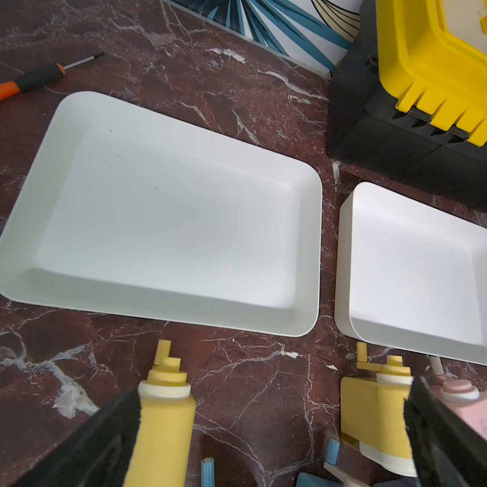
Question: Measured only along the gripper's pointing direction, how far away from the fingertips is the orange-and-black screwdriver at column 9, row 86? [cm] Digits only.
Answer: 23.5

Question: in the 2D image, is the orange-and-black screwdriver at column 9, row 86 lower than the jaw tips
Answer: no

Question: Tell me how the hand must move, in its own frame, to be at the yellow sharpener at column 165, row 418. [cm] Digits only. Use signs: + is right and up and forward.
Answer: -6.7, -8.1, 4.4

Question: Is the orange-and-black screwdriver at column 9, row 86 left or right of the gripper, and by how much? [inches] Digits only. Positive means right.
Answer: -9.9

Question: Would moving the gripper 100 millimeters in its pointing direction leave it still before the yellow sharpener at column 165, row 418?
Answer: no

